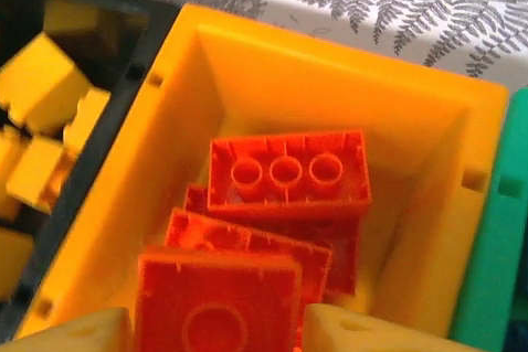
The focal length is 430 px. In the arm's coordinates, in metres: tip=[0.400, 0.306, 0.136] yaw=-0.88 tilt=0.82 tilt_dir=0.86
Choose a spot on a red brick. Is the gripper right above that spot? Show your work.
Red brick: pixel (214, 284)
Where the gripper would land: (217, 326)
Offset right in the image ≈ 0.001 m
Offset up in the image ≈ 0.008 m
Image right, in the arm's axes = (cos(yaw), sin(yaw)) = (cos(-0.88), sin(-0.88)) = (0.637, -0.771)
Image up, in the arm's axes = (-sin(yaw), cos(yaw)) = (0.771, 0.637)
Move = offset right × image right + offset up × image up = 0.001 × (0.637, -0.771) + 0.008 × (0.771, 0.637) = (0.007, 0.004) m
New position = tip + move = (0.400, 0.306) + (0.007, 0.004) = (0.407, 0.310) m
Distance to move = √(0.007² + 0.004²) = 0.008 m
Lined up (within 0.02 m)? 0.008 < 0.02, so yes
